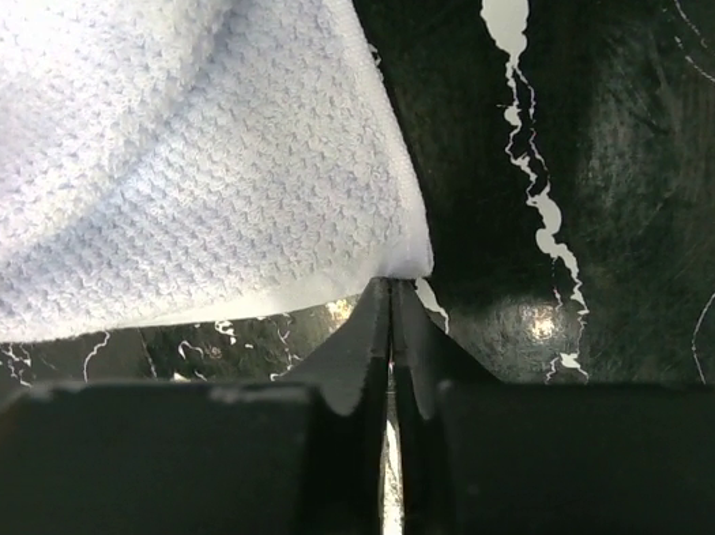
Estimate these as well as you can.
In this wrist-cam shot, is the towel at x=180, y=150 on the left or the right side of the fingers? Left, I think.
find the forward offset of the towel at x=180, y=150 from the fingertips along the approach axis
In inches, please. 0.9 inches ahead.
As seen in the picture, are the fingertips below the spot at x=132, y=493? No.
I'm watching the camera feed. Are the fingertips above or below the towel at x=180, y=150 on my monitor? In the image, the fingertips are below the towel at x=180, y=150.
